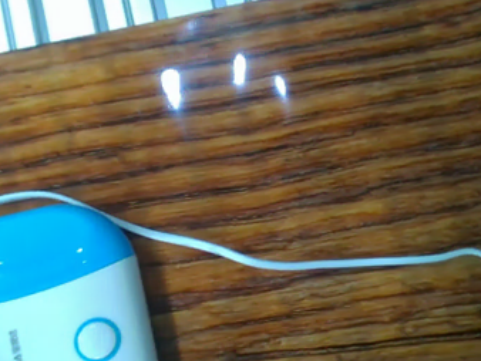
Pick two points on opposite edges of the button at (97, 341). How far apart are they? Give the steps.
Physical size ≈ 2.5 cm
Opposite edges: (76, 341), (120, 341)
Size in pixels = 120 − 76 = 44 px
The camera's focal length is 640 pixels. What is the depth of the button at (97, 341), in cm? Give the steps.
Depth = focal length × physical size / size in pixels = 640 × 2.5 / 44 = 36.4 cm
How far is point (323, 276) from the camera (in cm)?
40.0
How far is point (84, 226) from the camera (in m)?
0.383
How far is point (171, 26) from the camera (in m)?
0.418
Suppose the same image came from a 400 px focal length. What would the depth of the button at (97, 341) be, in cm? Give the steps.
Depth = focal length × physical size / size in pixels = 400 × 2.5 / 44 = 22.7 cm
